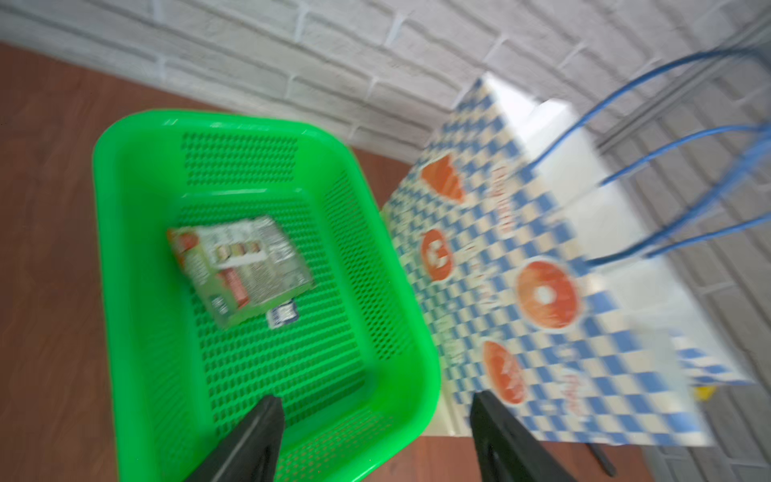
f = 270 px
Q: how far are the fingertips from the green perforated basket @ (126, 291) in cm? Tell me briefly.
Around 22.7 cm, I'd say.
